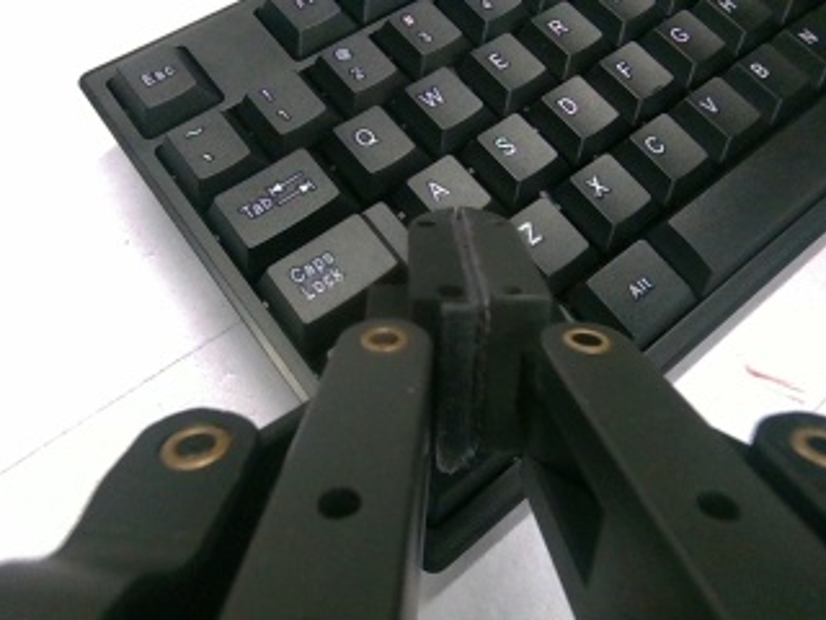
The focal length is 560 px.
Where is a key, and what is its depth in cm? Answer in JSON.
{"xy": [264, 215], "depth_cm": 10.9}
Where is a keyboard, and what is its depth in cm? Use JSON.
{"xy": [674, 130], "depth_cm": 12.4}
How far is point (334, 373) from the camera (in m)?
0.067
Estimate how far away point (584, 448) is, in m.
0.060
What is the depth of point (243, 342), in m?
0.119
